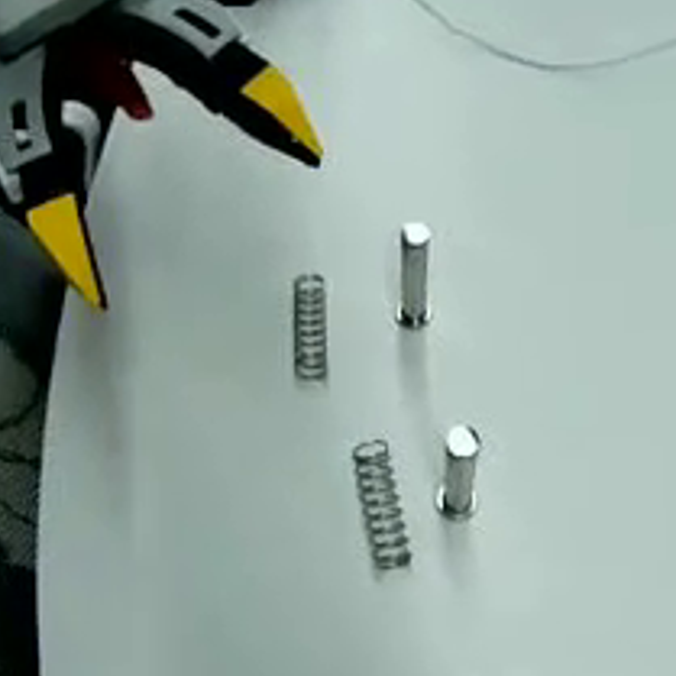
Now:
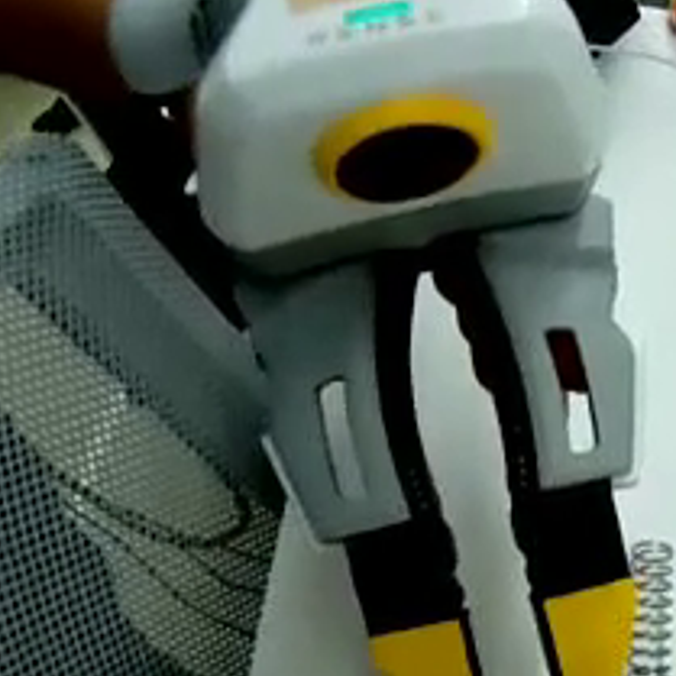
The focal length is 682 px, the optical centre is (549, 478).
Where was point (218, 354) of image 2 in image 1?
[2, 237]
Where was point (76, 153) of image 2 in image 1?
out of view
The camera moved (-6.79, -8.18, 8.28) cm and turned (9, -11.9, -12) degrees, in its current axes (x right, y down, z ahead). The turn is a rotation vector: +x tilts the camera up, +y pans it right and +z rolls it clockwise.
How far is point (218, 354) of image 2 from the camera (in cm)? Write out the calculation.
In image 1: (2, 237)
Lens distortion: too large to triangulate
Estimated depth ≈ 23.5 cm
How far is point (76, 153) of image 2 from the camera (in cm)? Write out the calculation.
In image 1: out of view, so can't triangulate
Estimated depth ≈ 16.5 cm
